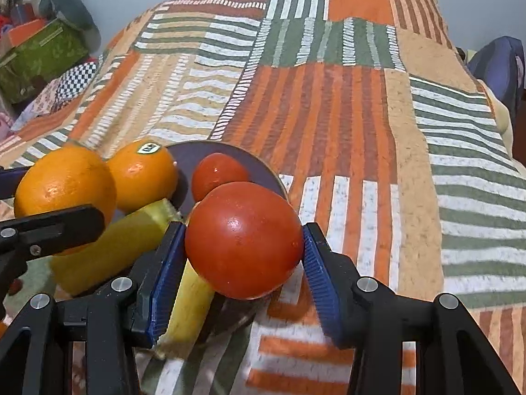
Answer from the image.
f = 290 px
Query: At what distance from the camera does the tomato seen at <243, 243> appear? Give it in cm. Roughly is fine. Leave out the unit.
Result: 10
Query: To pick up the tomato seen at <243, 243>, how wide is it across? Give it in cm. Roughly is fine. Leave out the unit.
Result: 5
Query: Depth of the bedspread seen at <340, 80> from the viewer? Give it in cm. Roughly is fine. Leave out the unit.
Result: 32
